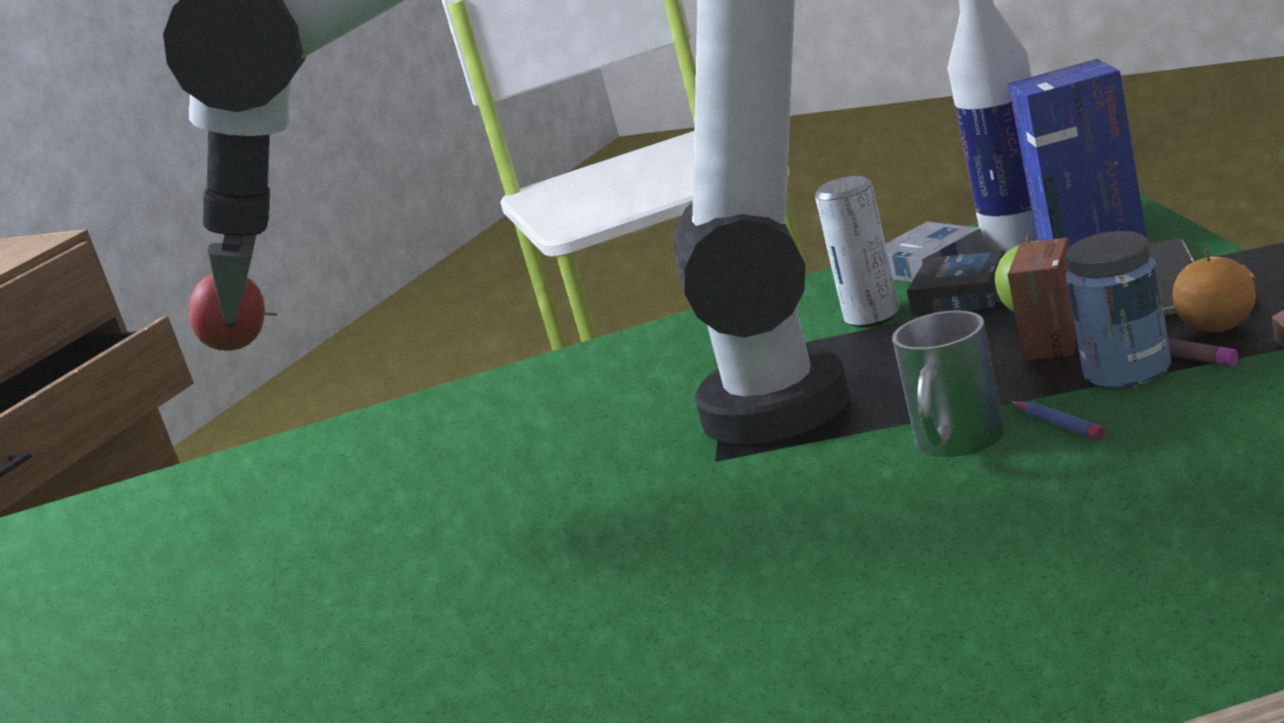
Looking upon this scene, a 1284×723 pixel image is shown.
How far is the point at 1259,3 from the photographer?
4.25 metres

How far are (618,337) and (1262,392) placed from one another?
68.0 cm

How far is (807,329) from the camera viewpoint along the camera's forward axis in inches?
64.09

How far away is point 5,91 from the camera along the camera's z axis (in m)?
3.40

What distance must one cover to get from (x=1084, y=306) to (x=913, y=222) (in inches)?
100.45

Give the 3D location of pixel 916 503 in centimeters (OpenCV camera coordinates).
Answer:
(20.2, 10.4, 125.2)

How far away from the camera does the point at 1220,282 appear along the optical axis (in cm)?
135.5

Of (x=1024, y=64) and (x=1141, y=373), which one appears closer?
(x=1141, y=373)

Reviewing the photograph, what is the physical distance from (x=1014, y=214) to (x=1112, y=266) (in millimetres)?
369

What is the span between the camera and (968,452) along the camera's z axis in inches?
51.28

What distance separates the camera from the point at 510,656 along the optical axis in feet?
3.94

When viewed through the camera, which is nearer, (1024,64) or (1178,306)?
(1178,306)

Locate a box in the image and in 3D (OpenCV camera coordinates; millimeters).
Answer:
[930,246], at (283, -113, 1672)

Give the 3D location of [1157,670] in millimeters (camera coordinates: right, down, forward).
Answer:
(299, 179, 990)

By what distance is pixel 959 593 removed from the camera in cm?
112.3

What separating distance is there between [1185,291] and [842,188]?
33.0 centimetres

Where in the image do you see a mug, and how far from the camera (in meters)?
(949,383), 1.282 meters

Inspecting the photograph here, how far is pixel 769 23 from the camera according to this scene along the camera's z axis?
1316 millimetres

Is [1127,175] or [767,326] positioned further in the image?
[1127,175]
